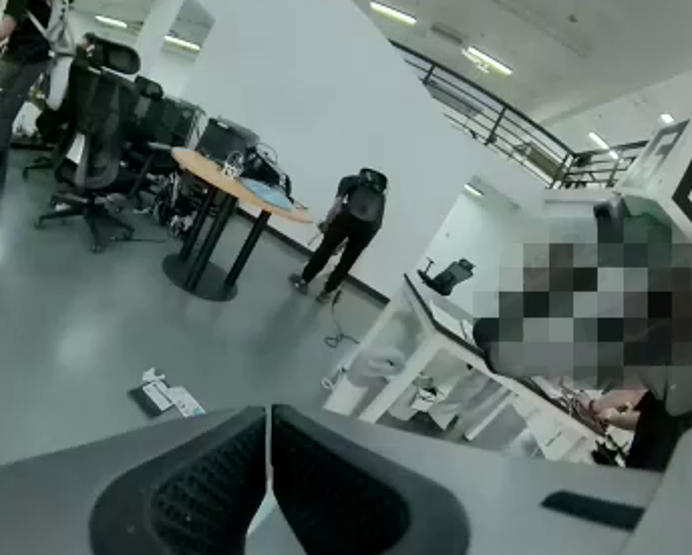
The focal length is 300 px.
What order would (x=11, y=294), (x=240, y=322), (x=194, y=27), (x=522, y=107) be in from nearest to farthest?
(x=11, y=294), (x=240, y=322), (x=194, y=27), (x=522, y=107)

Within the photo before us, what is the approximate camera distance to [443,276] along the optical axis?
5.776 m

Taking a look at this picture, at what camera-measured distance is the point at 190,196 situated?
247.2 centimetres

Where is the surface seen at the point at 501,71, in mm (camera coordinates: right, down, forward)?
(2933, -3530, 4693)

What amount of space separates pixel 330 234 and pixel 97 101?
84.83 inches

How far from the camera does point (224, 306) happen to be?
189.1 cm

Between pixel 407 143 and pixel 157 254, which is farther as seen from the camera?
pixel 407 143

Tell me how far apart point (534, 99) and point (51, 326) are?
699.4 cm

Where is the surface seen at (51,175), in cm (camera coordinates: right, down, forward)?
(-251.0, -89.0, 177.0)

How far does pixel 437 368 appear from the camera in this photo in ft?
7.124

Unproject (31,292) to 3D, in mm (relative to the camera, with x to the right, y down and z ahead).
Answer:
(-1398, 92, 915)

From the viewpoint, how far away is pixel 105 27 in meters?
3.159

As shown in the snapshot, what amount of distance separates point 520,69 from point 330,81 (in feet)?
12.217

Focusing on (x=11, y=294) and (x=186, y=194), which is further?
(x=186, y=194)

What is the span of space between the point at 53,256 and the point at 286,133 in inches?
122.36

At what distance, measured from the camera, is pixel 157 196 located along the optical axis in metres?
2.299

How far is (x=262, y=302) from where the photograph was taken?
2.273m

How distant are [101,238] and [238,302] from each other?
106.8 cm

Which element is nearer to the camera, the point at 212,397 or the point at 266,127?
the point at 212,397

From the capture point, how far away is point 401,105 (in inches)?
138.54

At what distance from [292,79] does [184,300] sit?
10.526 feet

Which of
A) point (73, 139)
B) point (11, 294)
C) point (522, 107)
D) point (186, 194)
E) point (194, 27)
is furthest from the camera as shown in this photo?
point (522, 107)

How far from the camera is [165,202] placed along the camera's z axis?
7.611 feet
